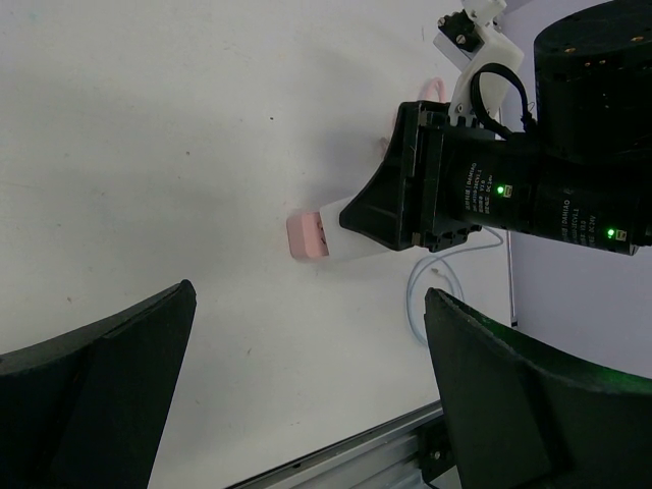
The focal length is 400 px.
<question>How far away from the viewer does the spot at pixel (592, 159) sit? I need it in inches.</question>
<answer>7.1</answer>
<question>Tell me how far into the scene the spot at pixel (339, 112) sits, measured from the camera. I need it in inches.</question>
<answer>17.9</answer>
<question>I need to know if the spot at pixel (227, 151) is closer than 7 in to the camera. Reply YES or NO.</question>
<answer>NO</answer>
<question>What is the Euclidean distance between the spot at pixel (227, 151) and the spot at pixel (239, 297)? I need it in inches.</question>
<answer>5.2</answer>
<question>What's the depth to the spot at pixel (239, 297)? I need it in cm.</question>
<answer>35.4</answer>
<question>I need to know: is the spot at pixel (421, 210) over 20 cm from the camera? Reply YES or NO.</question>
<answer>YES</answer>
